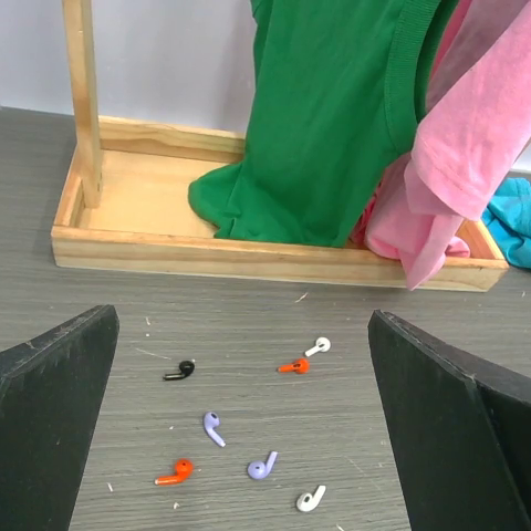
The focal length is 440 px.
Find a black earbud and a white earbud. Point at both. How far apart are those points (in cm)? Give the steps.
Black earbud: pixel (187, 365), depth ≈ 43.5 cm
White earbud: pixel (308, 502), depth ≈ 37.6 cm
Offset in the image plane ≈ 15.6 cm
Depth offset = 43.5 - 37.6 = 5.9 cm
Distance = √(offset in the image plane² + depth offset²) = √(15.6² + 5.9²) = 16.7 cm
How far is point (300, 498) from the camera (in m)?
0.377
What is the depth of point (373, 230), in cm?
49.4
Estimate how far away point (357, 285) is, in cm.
56.1
